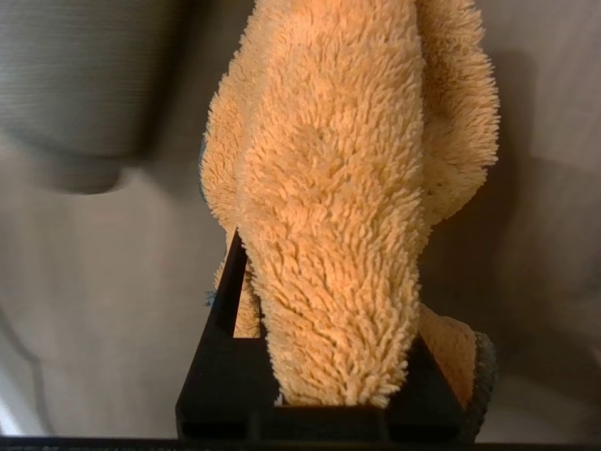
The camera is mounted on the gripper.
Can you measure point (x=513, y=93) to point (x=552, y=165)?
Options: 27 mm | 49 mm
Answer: 27 mm
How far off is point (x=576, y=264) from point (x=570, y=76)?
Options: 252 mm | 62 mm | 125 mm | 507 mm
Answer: 62 mm
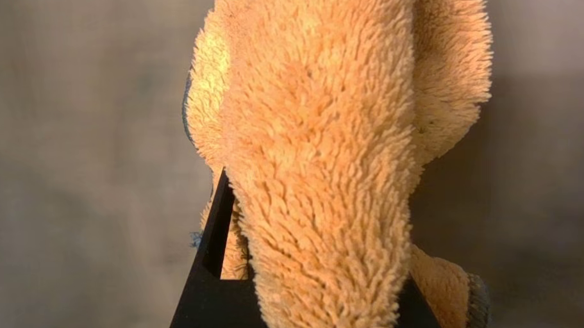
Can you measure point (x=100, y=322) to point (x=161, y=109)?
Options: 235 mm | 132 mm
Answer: 235 mm
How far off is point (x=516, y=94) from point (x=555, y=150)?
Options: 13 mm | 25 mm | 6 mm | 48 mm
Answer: 25 mm
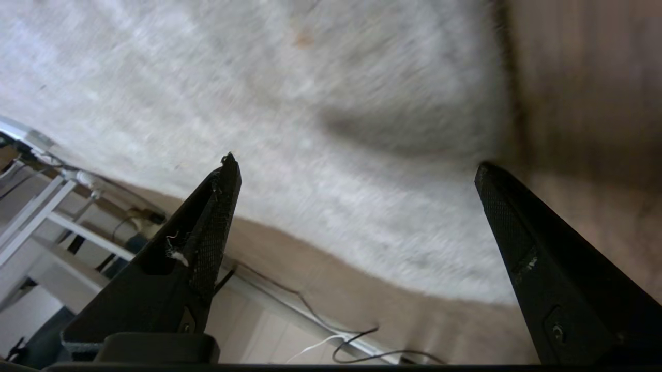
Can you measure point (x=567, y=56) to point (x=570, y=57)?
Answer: 1 mm.
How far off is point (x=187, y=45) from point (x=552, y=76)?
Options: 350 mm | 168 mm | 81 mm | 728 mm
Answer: 168 mm
